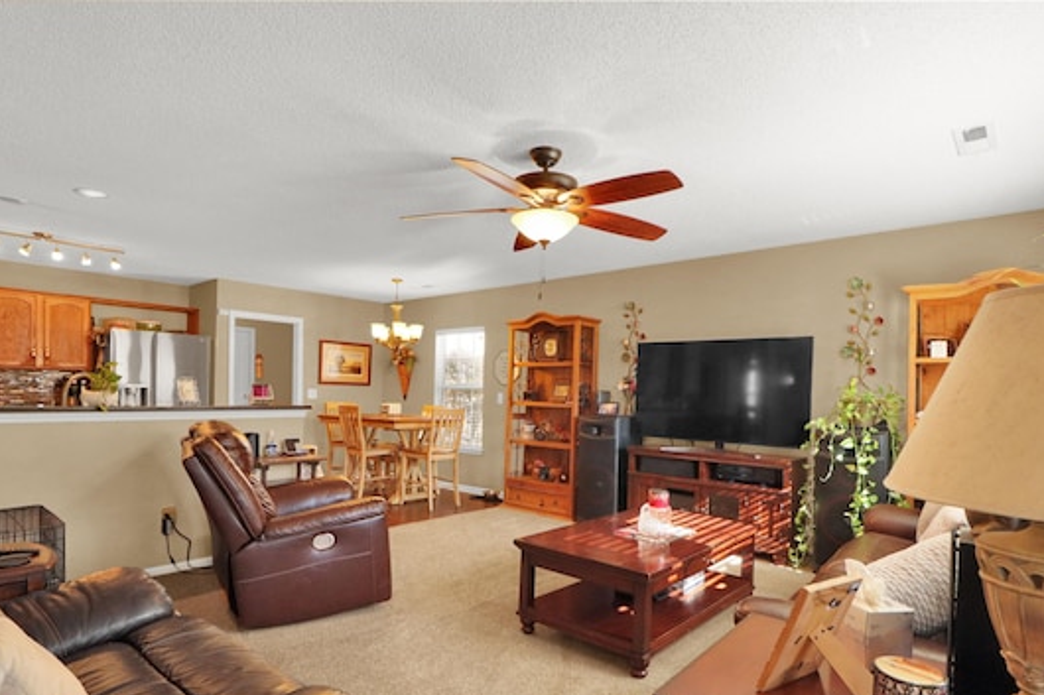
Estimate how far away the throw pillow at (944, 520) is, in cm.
239.7
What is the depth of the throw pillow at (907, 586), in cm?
141.7
